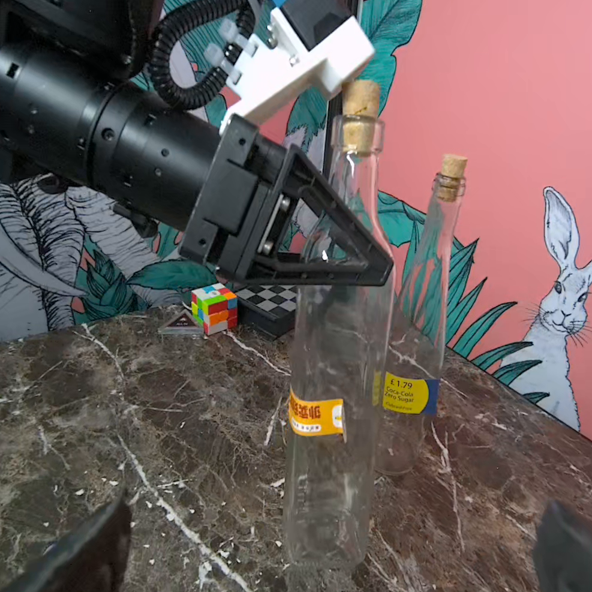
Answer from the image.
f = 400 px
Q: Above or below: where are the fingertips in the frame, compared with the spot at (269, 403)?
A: Below.
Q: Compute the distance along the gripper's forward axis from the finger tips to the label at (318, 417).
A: Approx. 114mm.
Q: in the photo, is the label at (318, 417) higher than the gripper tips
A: Yes.
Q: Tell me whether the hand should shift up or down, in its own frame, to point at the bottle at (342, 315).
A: Down.
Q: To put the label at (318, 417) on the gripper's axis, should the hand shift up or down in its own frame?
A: Down.
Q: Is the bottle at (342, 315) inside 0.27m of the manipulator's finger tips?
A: yes
